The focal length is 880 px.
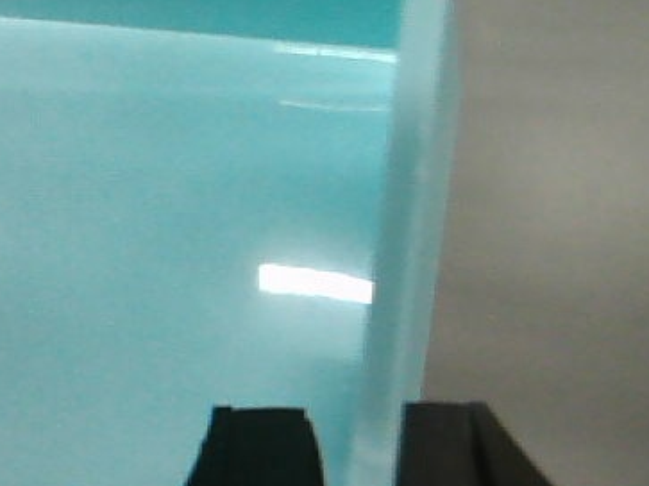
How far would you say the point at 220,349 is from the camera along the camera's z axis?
210 mm

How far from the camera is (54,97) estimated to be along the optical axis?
21.5 cm

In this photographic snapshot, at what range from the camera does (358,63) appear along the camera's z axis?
0.21 metres

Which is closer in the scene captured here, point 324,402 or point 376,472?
point 376,472

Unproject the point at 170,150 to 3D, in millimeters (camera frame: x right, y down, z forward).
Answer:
(-36, -22, 211)

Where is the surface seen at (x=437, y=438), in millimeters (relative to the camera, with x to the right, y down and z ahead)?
(13, 22, 101)

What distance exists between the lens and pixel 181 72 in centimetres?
21.4

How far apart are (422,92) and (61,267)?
5.29 inches

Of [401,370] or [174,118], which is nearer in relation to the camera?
[401,370]

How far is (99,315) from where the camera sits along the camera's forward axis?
20.9 centimetres

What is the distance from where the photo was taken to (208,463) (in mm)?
97

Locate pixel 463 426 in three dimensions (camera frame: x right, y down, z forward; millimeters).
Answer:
(16, 21, 103)

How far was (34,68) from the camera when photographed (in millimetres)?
217

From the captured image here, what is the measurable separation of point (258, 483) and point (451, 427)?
2.4 centimetres

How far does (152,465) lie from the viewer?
21.1 cm

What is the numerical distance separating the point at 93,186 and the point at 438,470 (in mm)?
137

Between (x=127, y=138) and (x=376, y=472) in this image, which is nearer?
(x=376, y=472)

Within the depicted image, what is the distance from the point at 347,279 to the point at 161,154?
5.3 cm

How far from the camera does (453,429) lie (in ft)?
0.34
